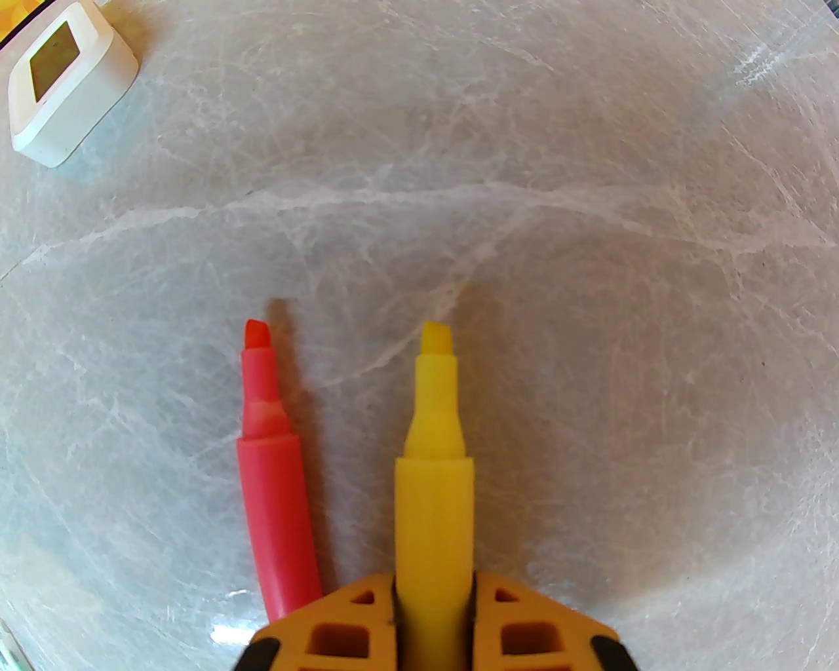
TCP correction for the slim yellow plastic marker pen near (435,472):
0.0 in to the right / 1.2 in up
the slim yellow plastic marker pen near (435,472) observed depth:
3.1 in
